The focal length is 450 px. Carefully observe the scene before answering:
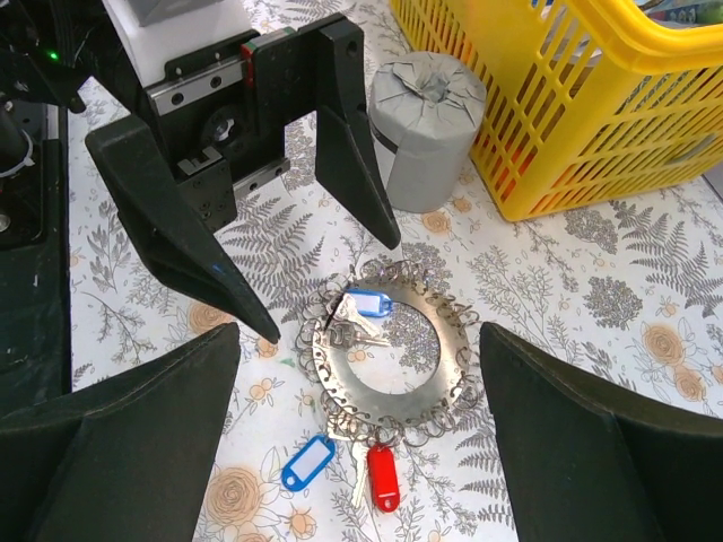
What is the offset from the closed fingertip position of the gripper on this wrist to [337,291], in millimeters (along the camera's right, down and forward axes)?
(-22, -4, 264)

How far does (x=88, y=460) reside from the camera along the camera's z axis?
0.068 metres

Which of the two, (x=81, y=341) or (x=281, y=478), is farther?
(x=81, y=341)

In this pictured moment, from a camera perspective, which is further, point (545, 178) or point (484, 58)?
point (484, 58)

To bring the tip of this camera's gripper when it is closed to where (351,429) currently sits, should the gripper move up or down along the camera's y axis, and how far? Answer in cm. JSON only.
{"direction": "down", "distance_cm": 10.5}

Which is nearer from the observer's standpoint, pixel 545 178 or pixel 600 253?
pixel 545 178

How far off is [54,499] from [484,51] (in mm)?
452

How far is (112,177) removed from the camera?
0.565ft

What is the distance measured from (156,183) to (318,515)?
0.875 feet

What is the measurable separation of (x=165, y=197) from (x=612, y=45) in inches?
10.51

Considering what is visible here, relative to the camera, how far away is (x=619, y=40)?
256 mm

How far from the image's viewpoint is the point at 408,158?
393 millimetres

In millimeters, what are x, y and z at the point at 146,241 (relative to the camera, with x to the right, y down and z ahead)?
(-106, -17, 217)

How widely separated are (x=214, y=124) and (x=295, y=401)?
23.0 cm

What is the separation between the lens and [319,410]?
1.191 feet

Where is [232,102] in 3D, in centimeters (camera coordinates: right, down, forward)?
(-6.6, -8.8, 22.3)

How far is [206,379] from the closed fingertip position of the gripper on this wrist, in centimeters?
5.2

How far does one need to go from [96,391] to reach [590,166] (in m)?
0.405

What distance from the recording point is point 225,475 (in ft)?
1.094

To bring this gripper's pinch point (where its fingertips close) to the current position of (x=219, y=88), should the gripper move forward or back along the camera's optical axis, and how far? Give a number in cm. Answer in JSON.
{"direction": "forward", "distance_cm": 5.5}

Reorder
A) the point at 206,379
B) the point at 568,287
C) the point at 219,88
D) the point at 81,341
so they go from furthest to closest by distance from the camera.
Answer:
the point at 568,287 > the point at 81,341 > the point at 219,88 > the point at 206,379

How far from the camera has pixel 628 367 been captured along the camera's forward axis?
41.2cm

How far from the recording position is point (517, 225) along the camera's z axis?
472 millimetres

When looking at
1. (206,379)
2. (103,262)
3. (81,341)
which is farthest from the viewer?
(103,262)

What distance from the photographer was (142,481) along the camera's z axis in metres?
0.084

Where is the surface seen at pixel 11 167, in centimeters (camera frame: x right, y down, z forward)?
(-32.9, -10.2, 41.3)

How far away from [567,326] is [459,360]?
118 millimetres
